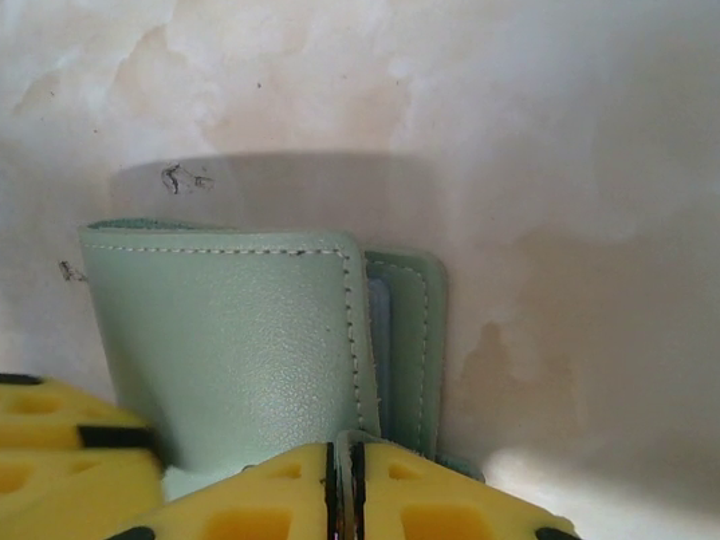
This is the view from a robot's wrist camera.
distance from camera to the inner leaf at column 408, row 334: 3.8 inches.
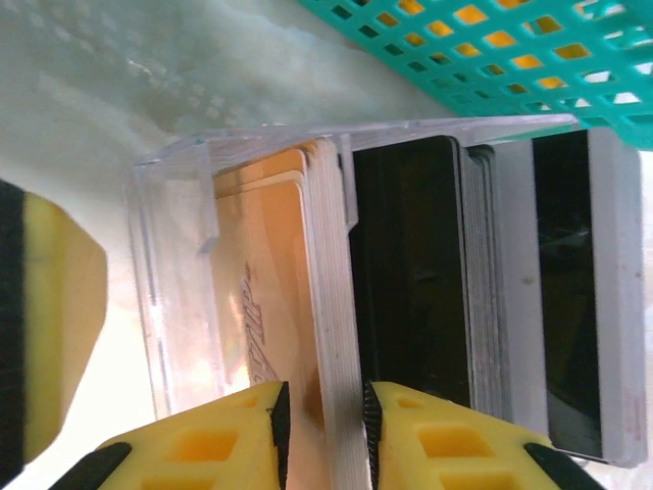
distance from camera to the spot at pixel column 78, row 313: 2.4 inches.
